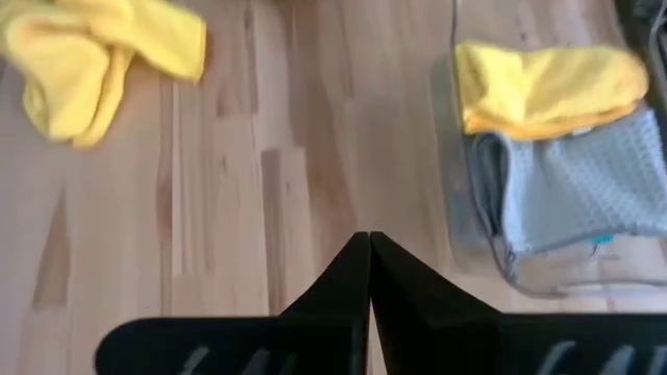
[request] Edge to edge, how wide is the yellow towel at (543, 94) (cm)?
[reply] From the image, the width of the yellow towel at (543, 94) is estimated at 7.8 centimeters.
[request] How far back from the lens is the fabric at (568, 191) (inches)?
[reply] In camera coordinates, the fabric at (568, 191) has a depth of 10.8 inches.
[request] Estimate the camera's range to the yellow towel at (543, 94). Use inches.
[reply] The distance from the camera to the yellow towel at (543, 94) is 11.0 inches.
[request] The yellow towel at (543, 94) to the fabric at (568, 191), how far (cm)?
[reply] From the yellow towel at (543, 94) to the fabric at (568, 191) it is 8.3 centimeters.
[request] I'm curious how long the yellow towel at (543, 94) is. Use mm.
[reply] At its longest, the yellow towel at (543, 94) measures roughly 148 millimeters.
